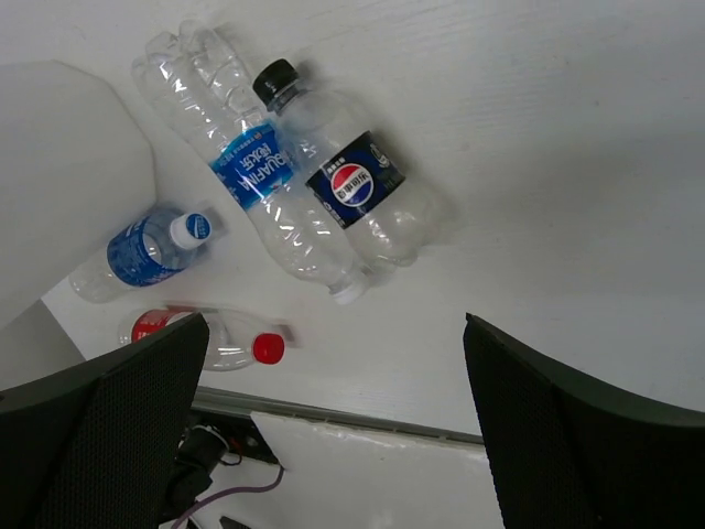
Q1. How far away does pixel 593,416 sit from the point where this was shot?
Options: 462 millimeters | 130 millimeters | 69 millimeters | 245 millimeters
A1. 69 millimeters

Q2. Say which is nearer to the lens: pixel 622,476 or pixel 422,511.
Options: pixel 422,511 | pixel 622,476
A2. pixel 622,476

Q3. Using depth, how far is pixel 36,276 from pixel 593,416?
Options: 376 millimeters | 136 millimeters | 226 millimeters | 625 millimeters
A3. 376 millimeters

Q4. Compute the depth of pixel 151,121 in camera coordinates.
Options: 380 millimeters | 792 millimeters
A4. 380 millimeters

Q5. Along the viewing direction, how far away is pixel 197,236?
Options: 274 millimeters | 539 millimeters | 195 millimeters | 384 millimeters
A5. 384 millimeters

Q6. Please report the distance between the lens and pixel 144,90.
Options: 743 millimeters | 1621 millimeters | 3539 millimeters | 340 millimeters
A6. 340 millimeters

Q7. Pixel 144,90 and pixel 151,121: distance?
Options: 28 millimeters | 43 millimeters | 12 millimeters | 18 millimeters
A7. 43 millimeters

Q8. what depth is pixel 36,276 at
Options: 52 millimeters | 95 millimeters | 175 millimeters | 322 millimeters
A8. 322 millimeters

